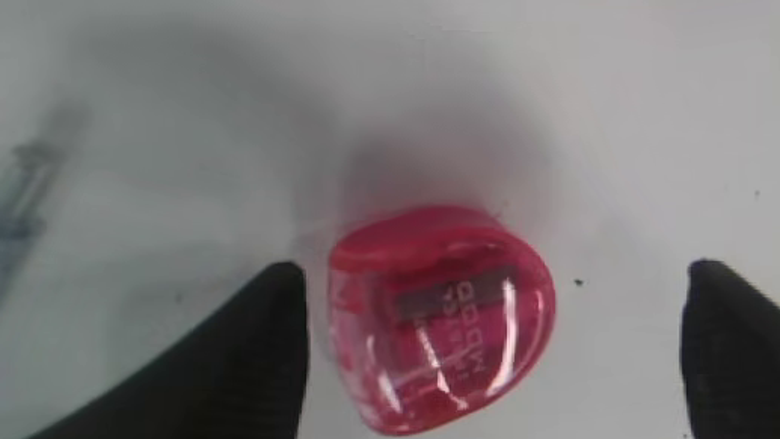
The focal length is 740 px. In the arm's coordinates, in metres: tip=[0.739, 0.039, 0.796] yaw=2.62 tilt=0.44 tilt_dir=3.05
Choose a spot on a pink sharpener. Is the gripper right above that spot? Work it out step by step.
Pink sharpener: pixel (441, 317)
Going straight down, the gripper lands at: (468, 285)
Offset right in the image ≈ -0.005 m
Offset up in the image ≈ -0.005 m
Image right, in the arm's axes = (cos(yaw), sin(yaw)) = (cos(2.62), sin(2.62)) = (-0.867, 0.498)
Image up, in the arm's axes = (-sin(yaw), cos(yaw)) = (-0.498, -0.867)
Move = offset right × image right + offset up × image up = -0.005 × (-0.867, 0.498) + (-0.005) × (-0.498, -0.867) = (0.007, 0.002) m
Target = tip + move = (0.739, 0.039) + (0.007, 0.002) = (0.746, 0.041) m
Distance to move = √(0.007² + 0.002²) = 0.007 m
Lined up (within 0.02 m)? 0.007 < 0.02, so yes
